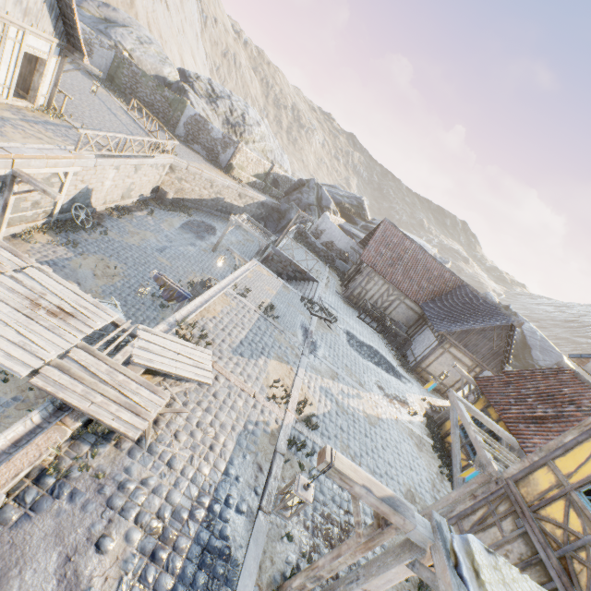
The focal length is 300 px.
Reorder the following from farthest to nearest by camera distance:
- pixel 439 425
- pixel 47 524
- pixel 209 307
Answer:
pixel 439 425, pixel 209 307, pixel 47 524

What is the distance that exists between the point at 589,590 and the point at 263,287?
12437mm

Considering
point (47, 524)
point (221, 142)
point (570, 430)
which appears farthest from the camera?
point (221, 142)

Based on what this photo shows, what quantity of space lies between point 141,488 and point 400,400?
11.9 meters

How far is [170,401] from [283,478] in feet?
10.2

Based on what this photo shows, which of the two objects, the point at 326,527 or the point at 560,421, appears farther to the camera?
the point at 560,421

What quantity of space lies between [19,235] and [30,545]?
482 inches

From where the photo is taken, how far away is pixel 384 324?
1959 cm

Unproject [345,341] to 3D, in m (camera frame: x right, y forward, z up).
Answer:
(2.62, 15.38, -2.38)

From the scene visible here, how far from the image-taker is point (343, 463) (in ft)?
12.6

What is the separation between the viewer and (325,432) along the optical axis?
887 centimetres

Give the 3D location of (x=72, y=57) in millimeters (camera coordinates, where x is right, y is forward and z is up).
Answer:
(-10135, 13430, 10807)

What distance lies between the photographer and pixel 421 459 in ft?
36.3

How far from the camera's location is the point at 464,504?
717cm

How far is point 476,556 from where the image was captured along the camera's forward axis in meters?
3.87

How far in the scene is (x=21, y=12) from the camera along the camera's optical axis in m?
10.8

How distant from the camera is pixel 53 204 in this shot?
42.3ft

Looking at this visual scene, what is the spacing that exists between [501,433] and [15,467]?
481 inches

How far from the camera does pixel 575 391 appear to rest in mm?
11312

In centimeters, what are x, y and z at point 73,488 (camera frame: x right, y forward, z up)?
(-330, 439, -287)

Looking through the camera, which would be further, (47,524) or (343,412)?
(343,412)

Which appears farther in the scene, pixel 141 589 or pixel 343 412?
pixel 343 412

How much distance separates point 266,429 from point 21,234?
12.3 m
